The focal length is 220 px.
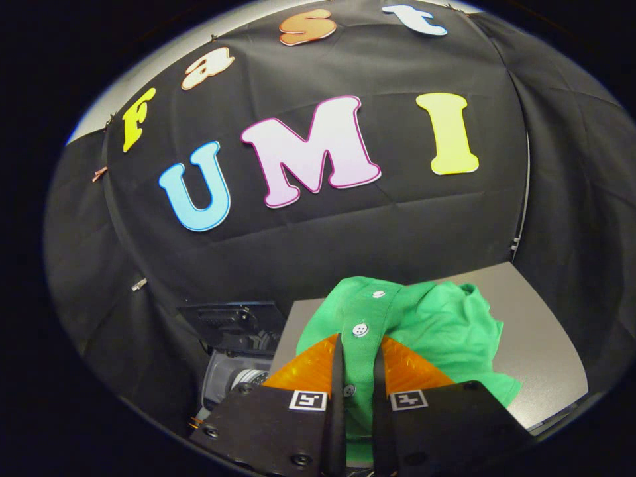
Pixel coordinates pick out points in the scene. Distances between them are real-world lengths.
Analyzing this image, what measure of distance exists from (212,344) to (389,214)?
707 millimetres

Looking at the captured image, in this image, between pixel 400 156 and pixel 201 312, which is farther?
pixel 400 156

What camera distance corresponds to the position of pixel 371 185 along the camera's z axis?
57.6 cm

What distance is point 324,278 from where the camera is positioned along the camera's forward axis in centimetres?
74.7

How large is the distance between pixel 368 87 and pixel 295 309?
646 millimetres

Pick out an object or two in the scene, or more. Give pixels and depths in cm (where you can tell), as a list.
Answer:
- washing machine [237,358]: 50.4 cm
- green button-up shirt [435,324]
- grey table [534,344]

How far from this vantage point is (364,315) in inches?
5.12

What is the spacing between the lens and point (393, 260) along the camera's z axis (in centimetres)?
67.3

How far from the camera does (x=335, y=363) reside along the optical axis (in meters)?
0.094

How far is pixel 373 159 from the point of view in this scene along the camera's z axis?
541 millimetres

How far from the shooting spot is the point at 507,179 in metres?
0.470

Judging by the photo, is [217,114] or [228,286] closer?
[217,114]

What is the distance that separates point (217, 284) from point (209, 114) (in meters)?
0.752

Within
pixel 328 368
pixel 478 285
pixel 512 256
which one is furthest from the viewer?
pixel 512 256

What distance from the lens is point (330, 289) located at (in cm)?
76.7

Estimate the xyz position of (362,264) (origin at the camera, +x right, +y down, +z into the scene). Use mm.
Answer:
(145, 96, 697)

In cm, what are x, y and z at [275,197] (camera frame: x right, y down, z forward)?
(-13.0, -14.0, 64.0)

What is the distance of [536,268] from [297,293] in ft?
2.982
